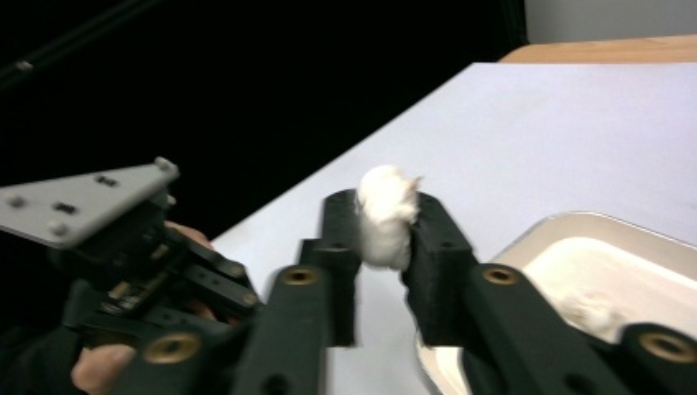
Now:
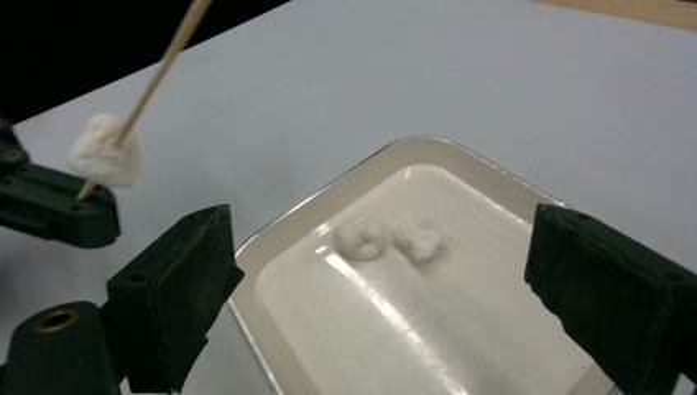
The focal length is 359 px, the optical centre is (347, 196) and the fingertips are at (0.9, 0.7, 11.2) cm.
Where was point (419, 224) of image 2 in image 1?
[586, 294]
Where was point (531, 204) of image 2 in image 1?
out of view
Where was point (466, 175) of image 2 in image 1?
[625, 244]
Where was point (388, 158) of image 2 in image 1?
[541, 235]
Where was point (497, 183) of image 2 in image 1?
[664, 250]
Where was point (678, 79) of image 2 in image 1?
out of view
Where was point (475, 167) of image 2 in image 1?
[635, 236]
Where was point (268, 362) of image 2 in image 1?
out of view
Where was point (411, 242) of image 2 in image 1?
[583, 312]
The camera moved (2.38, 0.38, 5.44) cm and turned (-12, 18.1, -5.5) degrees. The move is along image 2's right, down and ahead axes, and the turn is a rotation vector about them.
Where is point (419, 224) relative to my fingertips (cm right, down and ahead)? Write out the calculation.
Match in image 1: (586, 294)
Lens distortion: small, but the parallax is too slight for a reliable depth
Estimated depth ≈ 17.8 cm
Right of the camera = (x − centre x) × depth ÷ focal length = (419 − 347) × 17.8 ÷ 359 = 3.6 cm
Down from the camera = (y − centre y) × depth ÷ focal length = (224 − 196) × 17.8 ÷ 359 = 1.4 cm
Offset = (right, down, depth) − fingertips = (3.6, 1.4, 17.8) − (0.9, 0.7, 11.2) = (2.7, 0.7, 6.6) cm
Would closing now pinch that exact spot? no
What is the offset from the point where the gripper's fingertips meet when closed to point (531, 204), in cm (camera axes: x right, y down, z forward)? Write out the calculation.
Match in image 1: out of view, so can't triangulate
Estimated depth ≈ 17.8 cm
Right of the camera = (x − centre x) × depth ÷ focal length = (531 − 347) × 17.8 ÷ 359 = 9.1 cm
Down from the camera = (y − centre y) × depth ÷ focal length = (204 − 196) × 17.8 ÷ 359 = 0.4 cm
Offset = (right, down, depth) − fingertips = (9.1, 0.4, 17.8) − (0.9, 0.7, 11.2) = (8.2, -0.3, 6.6) cm
Would closing now pinch that exact spot? no
